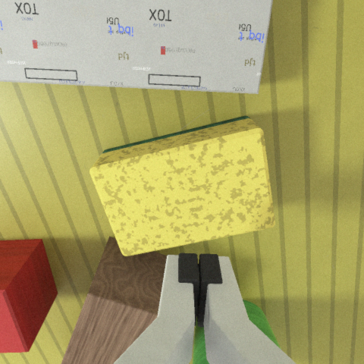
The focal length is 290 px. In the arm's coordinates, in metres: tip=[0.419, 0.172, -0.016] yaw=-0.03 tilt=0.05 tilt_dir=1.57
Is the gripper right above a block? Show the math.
Block: at (117, 306)
Spot straight below the gripper: (192, 224)
Gap right in the image ≈ -0.038 m
Gap up in the image ≈ -0.039 m
Image right, in the arm's axes = (cos(yaw), sin(yaw)) = (cos(-0.03), sin(-0.03)) = (1.000, -0.030)
Image up, in the arm's axes = (-sin(yaw), cos(yaw)) = (0.030, 1.000)
Move = gap right · image right + gap up · image up = -0.038 · (1.000, -0.030) + (-0.039) · (0.030, 1.000) = (-0.039, -0.038) m
New position = tip + move = (0.419, 0.172) + (-0.039, -0.038) = (0.380, 0.134) m
Distance to move = √((-0.039)² + (-0.038)²) = 0.054 m
Lined up (within 0.02 m)? 0.054 ≥ 0.02, so no
